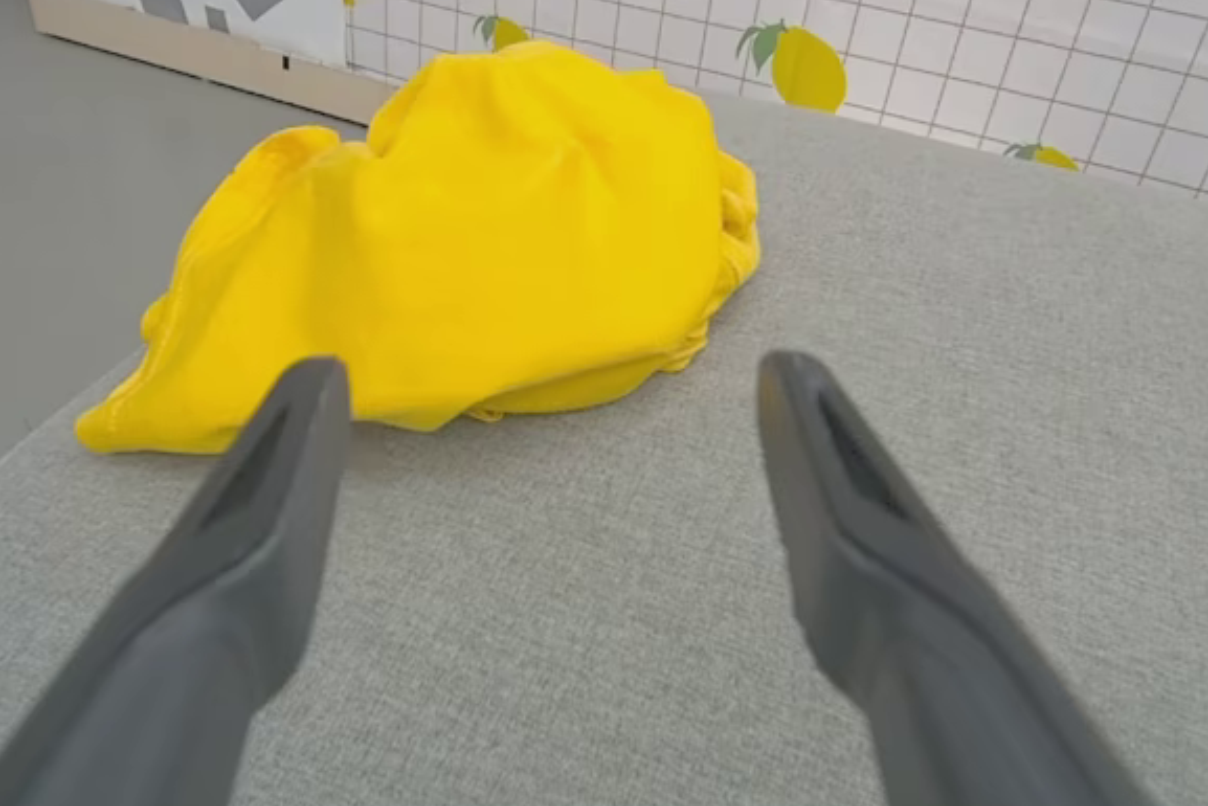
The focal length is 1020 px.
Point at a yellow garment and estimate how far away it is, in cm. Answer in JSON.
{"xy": [503, 250], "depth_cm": 29.2}
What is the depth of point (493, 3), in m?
1.130
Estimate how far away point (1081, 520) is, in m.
0.290
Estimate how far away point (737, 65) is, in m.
1.046
